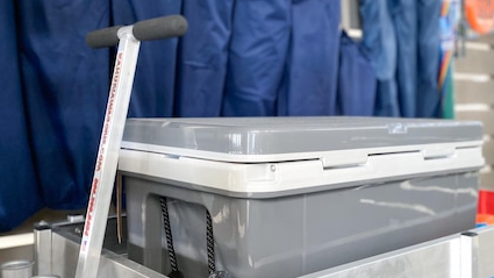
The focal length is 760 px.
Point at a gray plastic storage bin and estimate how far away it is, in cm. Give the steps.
Position in the image: (294, 191)
Endpoints: (127, 201), (475, 180)
Span in the image = √((475 - 127)² + (201 - 180)²) = 349 px
Real span ≈ 68.0 cm
Distance from the camera = focal length · real span / span in the image = 760 · 68.0 / 349 = 148.1 cm
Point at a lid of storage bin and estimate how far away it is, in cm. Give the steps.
Position in the image: (293, 137)
Endpoints: (126, 137), (481, 134)
Span in the image = √((481 - 126)² + (137 - 134)²) = 355 px
Real span ≈ 68.7 cm
Distance from the camera = focal length · real span / span in the image = 760 · 68.7 / 355 = 147.1 cm
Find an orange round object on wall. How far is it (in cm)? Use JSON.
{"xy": [481, 6], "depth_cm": 310.0}
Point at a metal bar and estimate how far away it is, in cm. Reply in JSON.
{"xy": [107, 162], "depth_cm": 144.1}
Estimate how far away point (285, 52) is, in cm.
224.4
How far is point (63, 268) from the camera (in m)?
1.597
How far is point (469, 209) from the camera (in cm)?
178.9
